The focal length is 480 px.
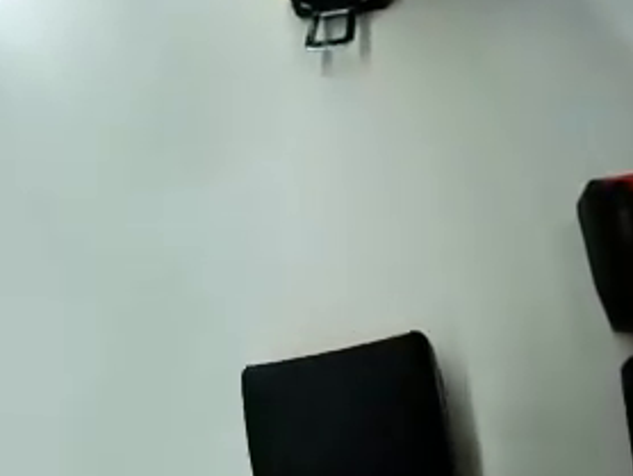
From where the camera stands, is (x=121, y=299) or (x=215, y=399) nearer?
(x=215, y=399)

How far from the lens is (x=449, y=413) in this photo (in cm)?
12.9

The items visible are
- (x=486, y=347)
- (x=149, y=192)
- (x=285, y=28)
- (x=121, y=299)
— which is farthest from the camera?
(x=285, y=28)

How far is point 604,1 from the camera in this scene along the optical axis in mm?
190

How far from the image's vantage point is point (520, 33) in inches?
7.47

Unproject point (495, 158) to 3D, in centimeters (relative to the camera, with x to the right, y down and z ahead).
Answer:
(6.2, -3.0, 16.3)

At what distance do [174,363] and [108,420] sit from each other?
0.036 metres

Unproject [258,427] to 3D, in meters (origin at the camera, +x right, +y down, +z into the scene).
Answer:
(-0.014, 0.043, 0.105)

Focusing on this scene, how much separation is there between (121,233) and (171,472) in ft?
0.338

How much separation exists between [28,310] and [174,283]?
88mm

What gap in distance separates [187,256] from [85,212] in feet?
0.237

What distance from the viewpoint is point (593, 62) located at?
0.173 metres

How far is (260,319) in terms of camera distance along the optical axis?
16.0 centimetres

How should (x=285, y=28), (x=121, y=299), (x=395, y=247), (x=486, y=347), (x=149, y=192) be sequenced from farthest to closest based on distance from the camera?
1. (x=285, y=28)
2. (x=149, y=192)
3. (x=121, y=299)
4. (x=395, y=247)
5. (x=486, y=347)

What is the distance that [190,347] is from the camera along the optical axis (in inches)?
6.44

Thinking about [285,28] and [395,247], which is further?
[285,28]

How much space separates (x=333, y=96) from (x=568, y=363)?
0.451 ft

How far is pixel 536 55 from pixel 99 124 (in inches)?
8.59

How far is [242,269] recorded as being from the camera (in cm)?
17.1

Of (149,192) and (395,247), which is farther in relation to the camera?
(149,192)

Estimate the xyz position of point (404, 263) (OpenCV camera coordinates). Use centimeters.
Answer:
(2.8, 0.8, 15.5)

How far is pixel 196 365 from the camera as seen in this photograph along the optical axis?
0.524 ft

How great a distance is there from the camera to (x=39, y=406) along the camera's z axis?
174 millimetres
